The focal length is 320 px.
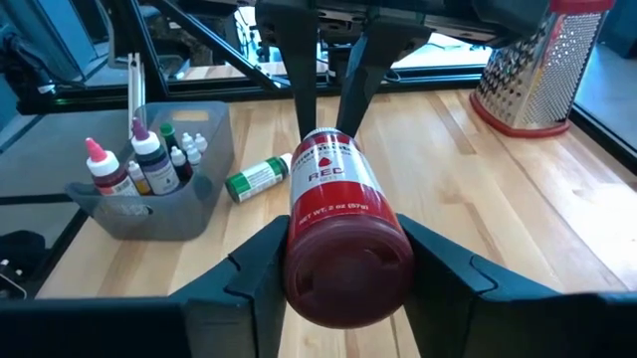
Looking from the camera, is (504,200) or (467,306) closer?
(467,306)

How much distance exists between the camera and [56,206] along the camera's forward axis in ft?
5.516

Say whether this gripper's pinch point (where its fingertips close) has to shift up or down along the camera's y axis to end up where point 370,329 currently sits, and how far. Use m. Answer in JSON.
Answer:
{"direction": "down", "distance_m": 0.122}

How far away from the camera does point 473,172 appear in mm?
447

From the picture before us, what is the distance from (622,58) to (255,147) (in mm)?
3369

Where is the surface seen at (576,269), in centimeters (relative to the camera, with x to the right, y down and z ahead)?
(26.6, 9.6, 32.7)

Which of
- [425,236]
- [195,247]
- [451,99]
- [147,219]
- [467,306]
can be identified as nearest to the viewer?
[467,306]

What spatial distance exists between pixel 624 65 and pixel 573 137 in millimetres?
2896

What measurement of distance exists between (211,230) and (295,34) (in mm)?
299

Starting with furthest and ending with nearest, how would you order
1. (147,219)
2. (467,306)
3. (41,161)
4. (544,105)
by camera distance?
(41,161) → (544,105) → (147,219) → (467,306)

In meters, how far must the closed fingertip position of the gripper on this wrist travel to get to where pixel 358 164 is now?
0.023

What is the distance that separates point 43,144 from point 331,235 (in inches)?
109.80

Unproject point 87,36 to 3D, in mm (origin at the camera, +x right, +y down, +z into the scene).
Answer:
(-2199, -1343, 3083)

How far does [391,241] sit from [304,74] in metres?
0.107

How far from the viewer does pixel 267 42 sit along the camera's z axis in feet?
0.565

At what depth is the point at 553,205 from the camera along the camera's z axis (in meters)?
0.394

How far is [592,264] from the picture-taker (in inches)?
13.01

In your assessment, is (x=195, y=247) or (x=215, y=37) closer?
(x=195, y=247)

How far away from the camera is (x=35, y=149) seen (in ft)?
6.930

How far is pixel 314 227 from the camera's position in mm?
82

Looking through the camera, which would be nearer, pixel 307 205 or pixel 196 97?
pixel 307 205

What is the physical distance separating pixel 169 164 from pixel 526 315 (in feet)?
1.351

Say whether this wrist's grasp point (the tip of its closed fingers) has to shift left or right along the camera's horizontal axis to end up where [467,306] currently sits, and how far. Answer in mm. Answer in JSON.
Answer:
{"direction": "right", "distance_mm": 18}

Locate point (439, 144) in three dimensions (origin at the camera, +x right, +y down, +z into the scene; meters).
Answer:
(0.190, -0.048, 0.499)

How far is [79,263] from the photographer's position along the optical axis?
1.202ft

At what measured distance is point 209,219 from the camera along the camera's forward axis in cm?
40.1

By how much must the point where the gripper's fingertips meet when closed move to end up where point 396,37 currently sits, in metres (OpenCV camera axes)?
(0.027, -0.084, 0.043)
